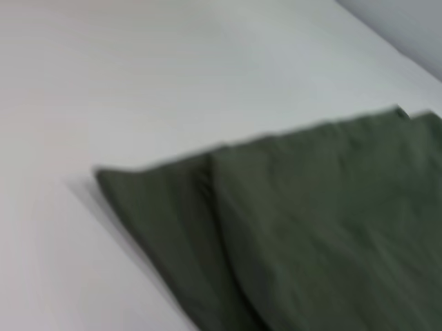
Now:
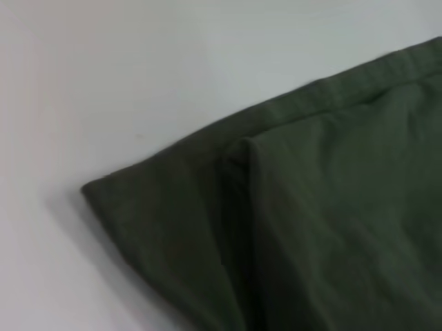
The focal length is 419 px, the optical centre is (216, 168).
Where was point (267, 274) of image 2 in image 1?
[227, 231]
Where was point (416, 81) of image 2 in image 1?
[346, 139]
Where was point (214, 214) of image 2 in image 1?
[188, 201]
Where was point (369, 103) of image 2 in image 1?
[306, 148]
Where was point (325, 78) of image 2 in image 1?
[271, 133]
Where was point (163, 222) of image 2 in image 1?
[151, 202]
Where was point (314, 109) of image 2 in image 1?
[263, 149]
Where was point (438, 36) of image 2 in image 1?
[365, 116]
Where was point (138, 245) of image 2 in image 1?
[134, 213]
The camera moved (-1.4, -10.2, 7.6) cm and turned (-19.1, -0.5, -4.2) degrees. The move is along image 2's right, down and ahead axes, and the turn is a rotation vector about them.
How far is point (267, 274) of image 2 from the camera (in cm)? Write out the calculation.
Match in image 1: (227, 231)
Lens distortion: small
Corrected for the turn = (227, 231) rotated by (19.1, 0.5, 4.2) degrees = (231, 91)
Parallax in y = 91 − 274 = -183 px
Pixels from centre = 91 − 168 = -77 px
Depth = (focal length × move down − pixels from centre × move ahead) ÷ parallax = (419 × (-10.2) − (-77) × 7.6) ÷ (-183) = (-4273.8 − (-585.2)) ÷ (-183) = -3688.6 ÷ (-183) = 20.2 cm
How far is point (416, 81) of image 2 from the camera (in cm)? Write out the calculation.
Match in image 1: (346, 139)
Lens distortion: small
Corrected for the turn = (346, 139) rotated by (19.1, 0.5, 4.2) degrees = (368, 1)
Parallax in y = 1 − 81 = -80 px
Pixels from centre = 1 − 168 = -167 px
Depth = (focal length × move down − pixels from centre × move ahead) ÷ parallax = (419 × (-10.2) − (-167) × 7.6) ÷ (-80) = (-4273.8 − (-1269.2)) ÷ (-80) = -3004.6 ÷ (-80) = 37.6 cm
